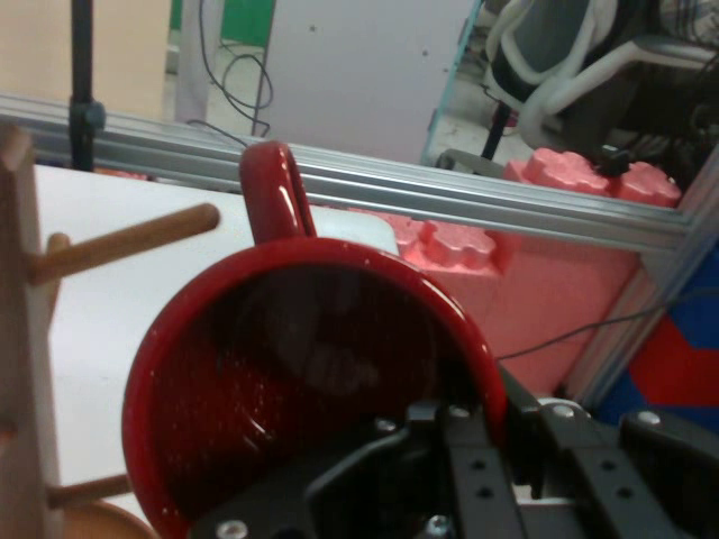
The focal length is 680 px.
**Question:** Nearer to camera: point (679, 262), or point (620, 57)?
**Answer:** Looking at point (679, 262) and point (620, 57), what sits nearer the lens is point (679, 262).

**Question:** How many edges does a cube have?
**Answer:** Twelve

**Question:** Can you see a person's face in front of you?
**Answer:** No

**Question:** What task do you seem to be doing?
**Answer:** I seem to be hanging a red mug on a wooden rack or taking it off.

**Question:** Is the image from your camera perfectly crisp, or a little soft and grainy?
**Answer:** A little soft and grainy

